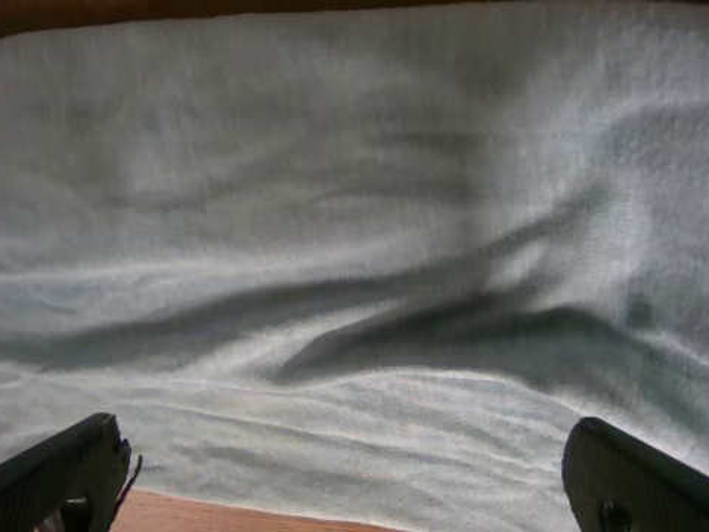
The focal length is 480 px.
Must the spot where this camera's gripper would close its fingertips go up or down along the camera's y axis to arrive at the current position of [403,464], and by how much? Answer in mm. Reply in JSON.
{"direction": "down", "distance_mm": 34}

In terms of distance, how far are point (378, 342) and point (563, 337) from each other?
52mm

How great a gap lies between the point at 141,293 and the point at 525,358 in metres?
0.126

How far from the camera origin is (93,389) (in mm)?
188

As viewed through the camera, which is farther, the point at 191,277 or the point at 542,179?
the point at 191,277

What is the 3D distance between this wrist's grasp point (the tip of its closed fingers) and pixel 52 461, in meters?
0.050

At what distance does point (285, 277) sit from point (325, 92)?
0.183 ft

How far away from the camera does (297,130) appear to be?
130mm

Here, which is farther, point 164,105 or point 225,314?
point 225,314

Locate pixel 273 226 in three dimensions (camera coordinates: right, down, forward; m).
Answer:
(-0.024, -0.012, 0.142)

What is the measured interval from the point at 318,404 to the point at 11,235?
0.126 m

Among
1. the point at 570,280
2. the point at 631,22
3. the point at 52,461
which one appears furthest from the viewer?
the point at 570,280

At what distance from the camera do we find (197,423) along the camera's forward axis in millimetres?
182

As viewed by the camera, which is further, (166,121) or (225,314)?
(225,314)

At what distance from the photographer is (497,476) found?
15.8cm

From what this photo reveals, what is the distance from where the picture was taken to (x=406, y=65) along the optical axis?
0.384 feet

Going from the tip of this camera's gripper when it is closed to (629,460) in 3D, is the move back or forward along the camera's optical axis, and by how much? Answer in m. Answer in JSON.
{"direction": "back", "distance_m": 0.019}

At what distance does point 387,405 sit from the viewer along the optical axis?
0.157m

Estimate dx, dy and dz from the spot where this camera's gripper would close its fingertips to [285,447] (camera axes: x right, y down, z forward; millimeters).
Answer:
(-23, 32, 80)

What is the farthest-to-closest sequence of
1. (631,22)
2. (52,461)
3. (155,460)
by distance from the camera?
(155,460) → (631,22) → (52,461)

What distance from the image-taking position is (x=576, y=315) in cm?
13.2

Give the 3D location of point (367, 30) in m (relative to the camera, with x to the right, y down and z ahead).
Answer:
(0.003, -0.057, 0.116)

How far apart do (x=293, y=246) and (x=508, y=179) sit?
2.49 inches

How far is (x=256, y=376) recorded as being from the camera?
16.5 cm

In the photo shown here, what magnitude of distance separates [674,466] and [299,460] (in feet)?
0.429

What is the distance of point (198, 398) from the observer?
0.578 feet

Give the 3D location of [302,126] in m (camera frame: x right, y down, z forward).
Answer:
(-0.014, -0.038, 0.129)
